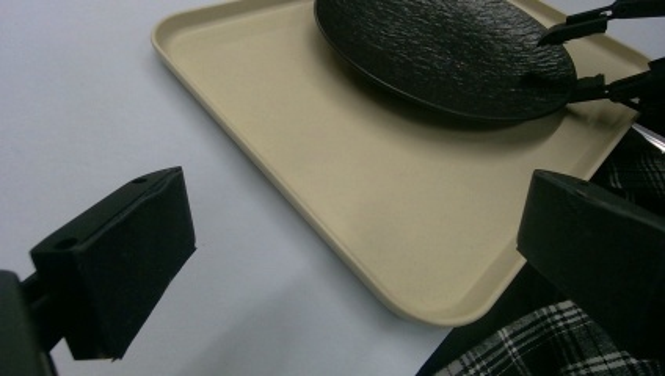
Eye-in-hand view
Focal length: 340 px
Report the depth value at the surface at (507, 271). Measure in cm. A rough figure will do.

16

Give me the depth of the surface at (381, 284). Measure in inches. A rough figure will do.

6

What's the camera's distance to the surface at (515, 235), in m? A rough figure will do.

0.19

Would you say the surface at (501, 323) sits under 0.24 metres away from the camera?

Yes

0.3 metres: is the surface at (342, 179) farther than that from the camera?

No

